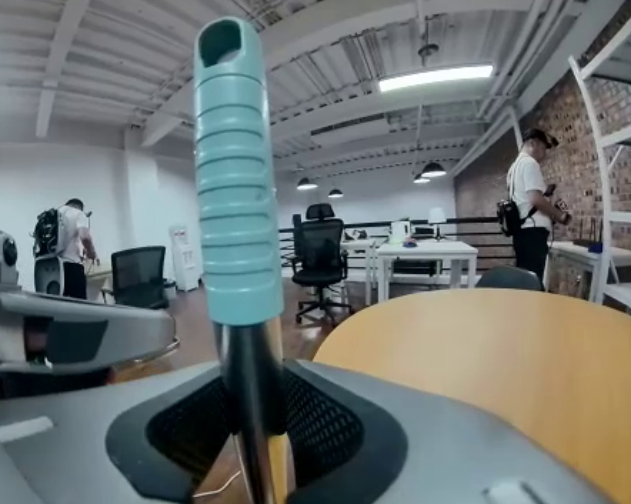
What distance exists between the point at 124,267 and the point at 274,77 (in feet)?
8.977

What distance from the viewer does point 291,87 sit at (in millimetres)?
2558

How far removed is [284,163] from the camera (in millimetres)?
5264

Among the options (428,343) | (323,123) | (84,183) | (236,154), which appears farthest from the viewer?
(323,123)

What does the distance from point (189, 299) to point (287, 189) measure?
3.884 meters

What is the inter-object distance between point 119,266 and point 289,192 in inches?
192.70

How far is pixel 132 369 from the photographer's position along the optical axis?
3.871 feet

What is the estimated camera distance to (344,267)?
2.263 meters

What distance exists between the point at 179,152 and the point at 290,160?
2.726m

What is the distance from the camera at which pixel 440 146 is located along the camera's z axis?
16.456 feet

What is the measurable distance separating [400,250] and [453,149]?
5.007m

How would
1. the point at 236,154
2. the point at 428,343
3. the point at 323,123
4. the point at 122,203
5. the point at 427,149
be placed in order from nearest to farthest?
1. the point at 236,154
2. the point at 428,343
3. the point at 122,203
4. the point at 323,123
5. the point at 427,149

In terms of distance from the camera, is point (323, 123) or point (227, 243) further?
point (323, 123)

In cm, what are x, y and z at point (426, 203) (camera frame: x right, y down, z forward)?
(275.4, -117.9, 520.4)

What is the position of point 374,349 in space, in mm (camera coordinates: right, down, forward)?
(133, 206, 447)

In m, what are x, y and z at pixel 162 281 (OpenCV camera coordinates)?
(-1.376, 0.275, 1.612)

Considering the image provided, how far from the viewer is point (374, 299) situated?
2.724 meters

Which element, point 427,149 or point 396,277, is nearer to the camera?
point 396,277

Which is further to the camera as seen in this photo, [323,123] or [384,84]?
[323,123]

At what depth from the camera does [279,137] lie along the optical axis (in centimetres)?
355.0

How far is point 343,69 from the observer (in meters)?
2.315

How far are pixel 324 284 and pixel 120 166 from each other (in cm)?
346.6

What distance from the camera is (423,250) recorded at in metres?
1.675
